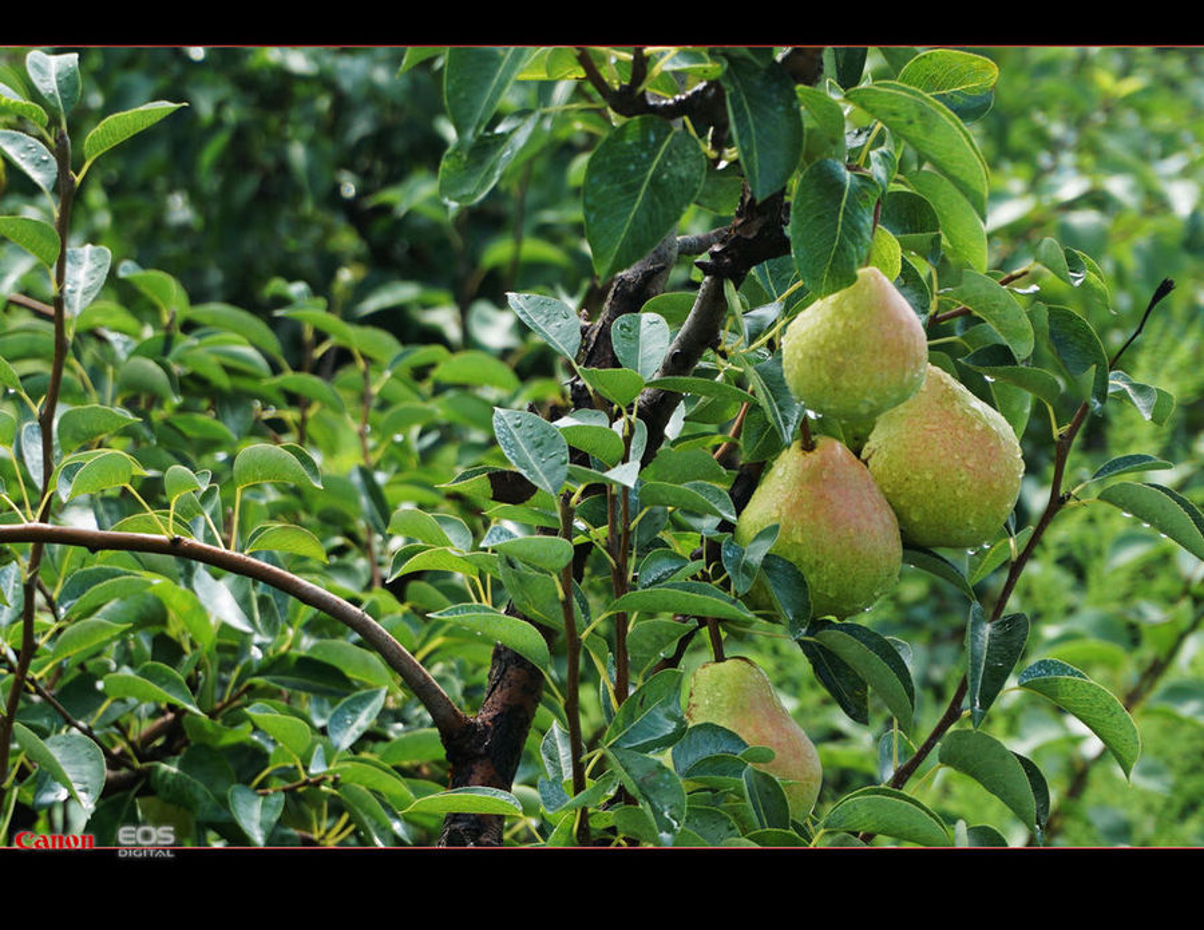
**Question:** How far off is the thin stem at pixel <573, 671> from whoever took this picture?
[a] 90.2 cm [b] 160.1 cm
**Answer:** [a]

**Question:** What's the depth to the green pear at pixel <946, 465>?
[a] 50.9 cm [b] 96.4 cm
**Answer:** [b]

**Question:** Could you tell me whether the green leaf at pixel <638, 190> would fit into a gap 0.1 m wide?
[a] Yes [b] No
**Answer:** [a]

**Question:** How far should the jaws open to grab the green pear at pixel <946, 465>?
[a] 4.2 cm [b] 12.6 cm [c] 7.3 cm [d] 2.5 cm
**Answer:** [c]

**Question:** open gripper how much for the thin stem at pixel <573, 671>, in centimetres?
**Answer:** 0.5 cm

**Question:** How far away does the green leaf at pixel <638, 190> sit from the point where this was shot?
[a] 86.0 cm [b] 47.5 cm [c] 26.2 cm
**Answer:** [a]

